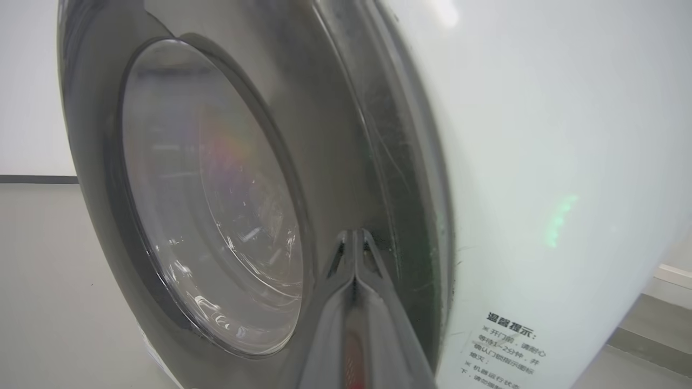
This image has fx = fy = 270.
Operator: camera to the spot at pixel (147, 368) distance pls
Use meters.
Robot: About 0.550 m
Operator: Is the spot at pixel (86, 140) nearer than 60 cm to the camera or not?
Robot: Yes
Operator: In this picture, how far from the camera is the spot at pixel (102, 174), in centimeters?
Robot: About 27.1 cm
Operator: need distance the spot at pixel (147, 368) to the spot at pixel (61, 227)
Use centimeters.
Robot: About 77.8 cm
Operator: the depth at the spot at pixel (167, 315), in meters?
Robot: About 0.311 m
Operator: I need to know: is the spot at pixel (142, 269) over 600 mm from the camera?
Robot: No
